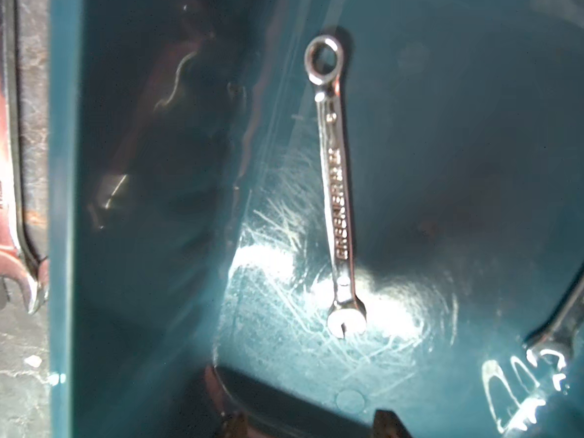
The lateral offset of the small silver wrench seen at x=348, y=314 from the gripper fingertips is 1.6 centimetres to the right.
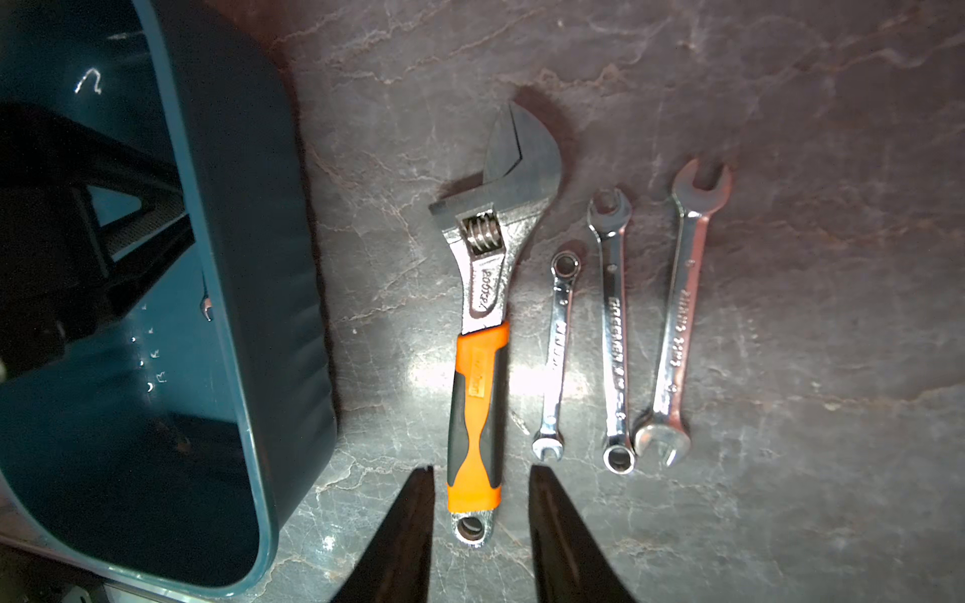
The lateral offset of the small silver wrench seen at x=658, y=425 from the gripper fingertips is 8.0 centimetres to the right.
